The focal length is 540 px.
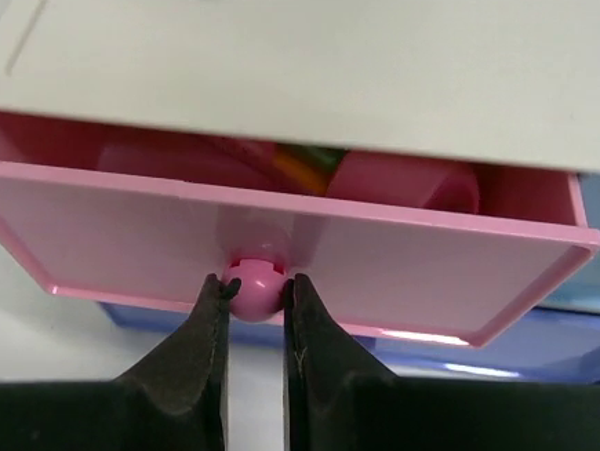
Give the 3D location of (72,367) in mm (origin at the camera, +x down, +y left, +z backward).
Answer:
(66, 106, -248)

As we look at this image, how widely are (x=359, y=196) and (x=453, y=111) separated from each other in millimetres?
31

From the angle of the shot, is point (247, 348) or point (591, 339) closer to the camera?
point (591, 339)

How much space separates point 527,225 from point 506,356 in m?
0.134

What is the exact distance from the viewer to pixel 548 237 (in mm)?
116

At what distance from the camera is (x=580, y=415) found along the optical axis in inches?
1.36

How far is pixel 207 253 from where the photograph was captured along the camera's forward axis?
0.139 m

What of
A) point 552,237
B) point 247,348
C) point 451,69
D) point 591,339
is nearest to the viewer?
point 552,237

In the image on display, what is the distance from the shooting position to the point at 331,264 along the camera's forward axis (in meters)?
0.138

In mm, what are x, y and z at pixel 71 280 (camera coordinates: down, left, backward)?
(17, 71, -165)

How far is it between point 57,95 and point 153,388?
0.084 meters

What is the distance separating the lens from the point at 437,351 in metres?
0.248

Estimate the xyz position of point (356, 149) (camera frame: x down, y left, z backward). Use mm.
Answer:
(-18, -13, -125)

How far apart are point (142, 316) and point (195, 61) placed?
146mm

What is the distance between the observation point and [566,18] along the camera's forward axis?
150mm

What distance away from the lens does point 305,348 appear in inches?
3.71

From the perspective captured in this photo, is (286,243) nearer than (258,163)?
Yes

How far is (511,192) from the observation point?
149mm

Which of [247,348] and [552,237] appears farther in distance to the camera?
[247,348]

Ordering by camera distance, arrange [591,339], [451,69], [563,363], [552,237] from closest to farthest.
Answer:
1. [552,237]
2. [451,69]
3. [591,339]
4. [563,363]

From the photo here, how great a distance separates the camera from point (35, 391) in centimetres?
3.4

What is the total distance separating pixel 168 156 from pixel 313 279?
0.196 ft

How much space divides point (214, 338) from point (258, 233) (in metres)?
0.035
